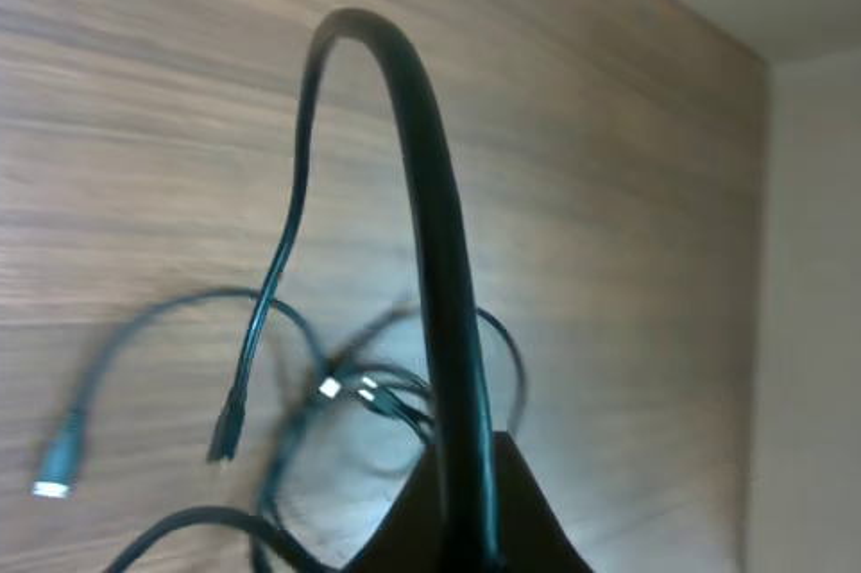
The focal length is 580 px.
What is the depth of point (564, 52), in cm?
58.3
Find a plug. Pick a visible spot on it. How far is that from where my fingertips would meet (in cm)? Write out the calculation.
Where the fingertips would meet: at (473, 457), depth ≈ 9.5 cm
Plug: at (61, 457), depth ≈ 31.7 cm
Forward = object depth - fingertip depth = 31.7 - 9.5 = 22.2 cm
Right of the fingertips ≈ -22.9 cm
Down from the fingertips ≈ 7.9 cm
Total distance = sqrt(forward^2 + right^2 + down^2) = sqrt(22.2^2 + (-22.9)^2 + 7.9^2) = 32.9 cm
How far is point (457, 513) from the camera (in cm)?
6.4
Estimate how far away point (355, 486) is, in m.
0.438
